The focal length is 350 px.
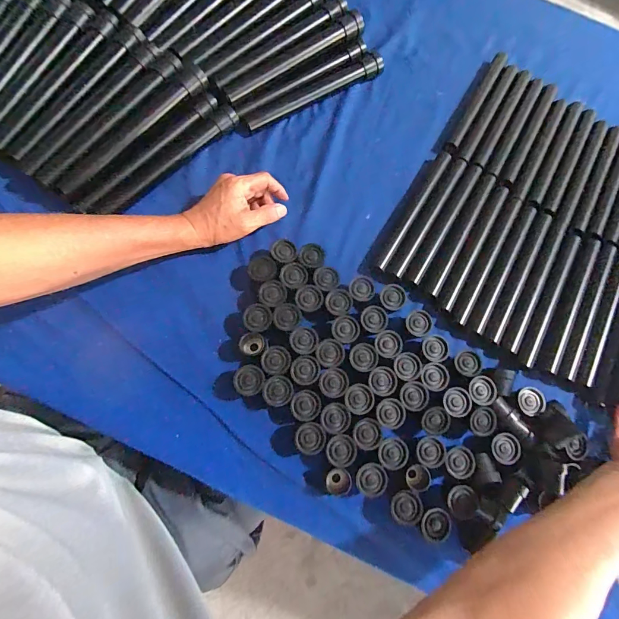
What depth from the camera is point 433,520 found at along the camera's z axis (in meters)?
0.383

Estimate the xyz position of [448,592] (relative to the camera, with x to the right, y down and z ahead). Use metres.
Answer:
(0.113, 0.227, 0.273)

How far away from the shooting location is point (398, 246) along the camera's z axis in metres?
0.485

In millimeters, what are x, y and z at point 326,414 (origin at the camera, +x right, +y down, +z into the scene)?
(22, 124, 416)

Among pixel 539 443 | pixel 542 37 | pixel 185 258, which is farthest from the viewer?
pixel 542 37

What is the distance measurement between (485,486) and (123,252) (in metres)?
0.488

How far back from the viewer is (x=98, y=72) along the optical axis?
512 mm

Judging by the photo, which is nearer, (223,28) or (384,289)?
(384,289)

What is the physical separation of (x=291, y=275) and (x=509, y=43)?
564 millimetres

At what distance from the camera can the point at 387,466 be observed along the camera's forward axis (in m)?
0.400

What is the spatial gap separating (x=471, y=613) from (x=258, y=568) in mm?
958

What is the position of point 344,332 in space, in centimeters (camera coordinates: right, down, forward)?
(4.7, 3.0, 44.5)

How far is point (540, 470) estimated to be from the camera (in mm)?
388

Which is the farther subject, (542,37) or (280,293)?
(542,37)

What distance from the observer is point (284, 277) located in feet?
1.513

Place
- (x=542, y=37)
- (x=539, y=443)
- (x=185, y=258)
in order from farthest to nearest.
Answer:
(x=542, y=37), (x=185, y=258), (x=539, y=443)

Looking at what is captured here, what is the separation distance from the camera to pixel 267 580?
0.992 metres

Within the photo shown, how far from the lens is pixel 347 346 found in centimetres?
44.0

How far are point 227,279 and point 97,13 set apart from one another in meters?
0.418

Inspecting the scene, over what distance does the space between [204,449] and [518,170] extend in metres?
0.587

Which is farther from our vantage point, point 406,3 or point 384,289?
point 406,3

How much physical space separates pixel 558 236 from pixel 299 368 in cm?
41.7

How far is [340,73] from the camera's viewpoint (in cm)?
56.0
